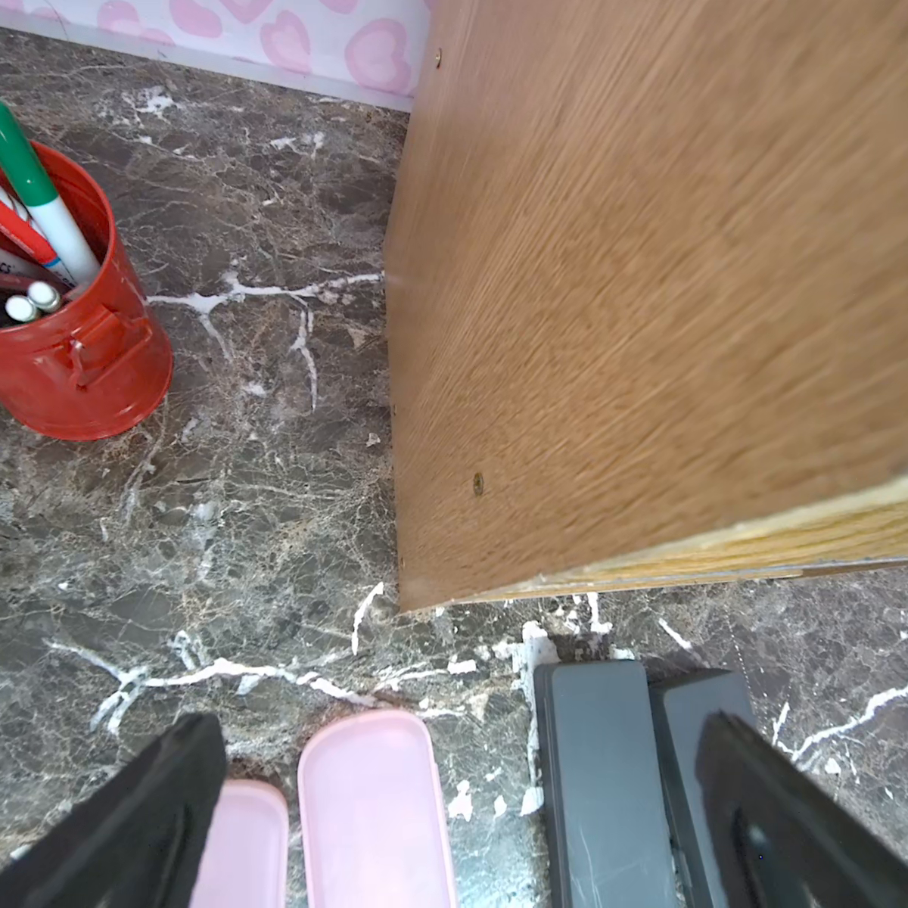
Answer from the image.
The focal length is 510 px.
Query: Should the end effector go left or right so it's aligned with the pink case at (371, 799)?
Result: left
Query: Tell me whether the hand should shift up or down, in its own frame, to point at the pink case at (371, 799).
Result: down
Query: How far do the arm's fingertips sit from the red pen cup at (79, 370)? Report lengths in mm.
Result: 237 millimeters
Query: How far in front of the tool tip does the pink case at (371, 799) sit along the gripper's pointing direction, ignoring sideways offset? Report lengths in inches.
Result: 3.9 inches
